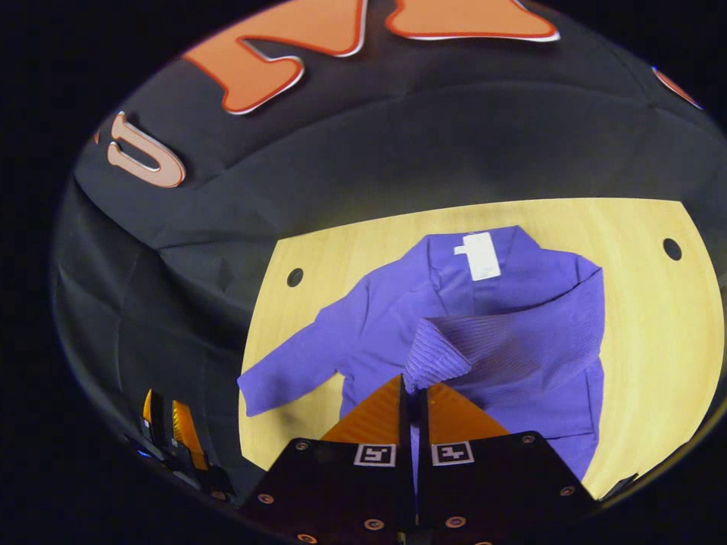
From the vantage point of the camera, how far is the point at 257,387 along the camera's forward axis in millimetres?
450

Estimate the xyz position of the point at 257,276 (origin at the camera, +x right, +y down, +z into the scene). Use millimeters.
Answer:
(-377, 14, 807)

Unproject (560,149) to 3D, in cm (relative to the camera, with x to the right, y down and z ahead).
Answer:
(26.4, -20.6, 21.5)

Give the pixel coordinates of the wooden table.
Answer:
(660, 317)

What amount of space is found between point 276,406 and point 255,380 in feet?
0.26

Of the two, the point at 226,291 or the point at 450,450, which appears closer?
the point at 450,450

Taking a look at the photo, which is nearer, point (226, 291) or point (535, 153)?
point (535, 153)

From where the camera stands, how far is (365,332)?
39.8cm

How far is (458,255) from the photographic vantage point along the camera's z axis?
0.40m

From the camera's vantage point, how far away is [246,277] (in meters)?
0.80

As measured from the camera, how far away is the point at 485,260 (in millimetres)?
369

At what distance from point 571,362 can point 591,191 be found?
14.42 inches

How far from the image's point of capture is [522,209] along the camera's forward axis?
386 mm

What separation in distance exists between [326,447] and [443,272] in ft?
1.22

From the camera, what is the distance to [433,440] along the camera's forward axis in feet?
0.23

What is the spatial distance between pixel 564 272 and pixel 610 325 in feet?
0.43

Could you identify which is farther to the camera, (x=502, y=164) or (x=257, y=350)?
(x=257, y=350)

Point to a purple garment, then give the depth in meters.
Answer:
[525,287], 0.313 meters

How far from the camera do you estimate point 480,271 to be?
365 millimetres
